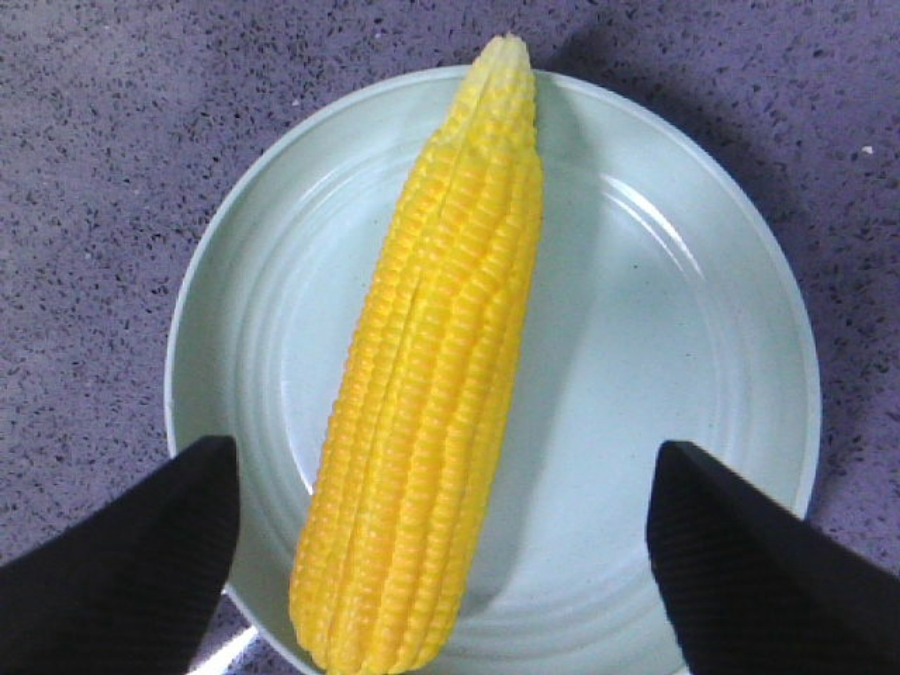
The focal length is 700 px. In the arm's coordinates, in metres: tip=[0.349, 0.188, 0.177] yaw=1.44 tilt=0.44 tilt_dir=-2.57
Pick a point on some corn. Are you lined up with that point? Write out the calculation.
Corn: pixel (388, 537)
Spot straight below the gripper: (536, 403)
Gap right in the picture ≈ -0.031 m
Gap up in the picture ≈ -0.031 m
Picture right, in the arm's axes = (cos(yaw), sin(yaw)) = (cos(1.44), sin(1.44)) = (0.130, 0.991)
Picture up, in the arm's axes = (-sin(yaw), cos(yaw)) = (-0.991, 0.130)
Move = gap right × picture right + gap up × picture up = -0.031 × (0.130, 0.991) + (-0.031) × (-0.991, 0.130) = (0.027, -0.035) m
Target = tip + move = (0.349, 0.188) + (0.027, -0.035) = (0.376, 0.153) m
Distance to move = √(0.027² + (-0.035)²) = 0.044 m
Lined up (within 0.02 m)? 0.044 ≥ 0.02, so no
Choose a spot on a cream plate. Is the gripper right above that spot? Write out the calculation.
Cream plate: pixel (667, 331)
Spot straight below the gripper: (536, 403)
Gap right in the picture ≈ 0.037 m
Gap up in the picture ≈ 0.023 m
Picture right, in the arm's axes = (cos(yaw), sin(yaw)) = (cos(1.44), sin(1.44)) = (0.130, 0.991)
Picture up, in the arm's axes = (-sin(yaw), cos(yaw)) = (-0.991, 0.130)
Move = gap right × picture right + gap up × picture up = 0.037 × (0.130, 0.991) + 0.023 × (-0.991, 0.130) = (-0.018, 0.040) m
Target = tip + move = (0.349, 0.188) + (-0.018, 0.040) = (0.331, 0.228) m
Distance to move = √((-0.018)² + 0.040²) = 0.044 m
Lined up (within 0.02 m)? 0.044 ≥ 0.02, so no
